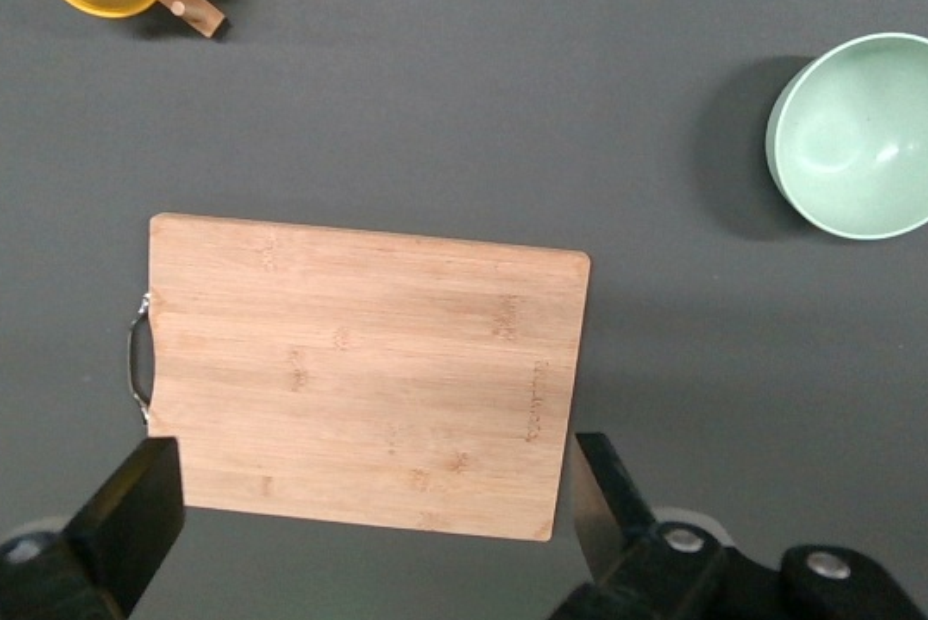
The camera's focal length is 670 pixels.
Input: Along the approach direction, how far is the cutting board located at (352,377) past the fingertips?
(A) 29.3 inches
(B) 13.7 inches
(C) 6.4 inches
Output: B
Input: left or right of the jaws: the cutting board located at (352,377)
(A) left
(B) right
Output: A
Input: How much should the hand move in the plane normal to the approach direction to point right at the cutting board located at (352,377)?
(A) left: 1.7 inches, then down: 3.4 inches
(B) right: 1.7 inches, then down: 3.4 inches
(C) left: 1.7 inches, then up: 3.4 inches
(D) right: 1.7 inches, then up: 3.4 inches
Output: A
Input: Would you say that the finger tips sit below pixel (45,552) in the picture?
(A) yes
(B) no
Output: B
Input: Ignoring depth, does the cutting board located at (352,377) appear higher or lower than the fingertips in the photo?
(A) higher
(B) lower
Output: A
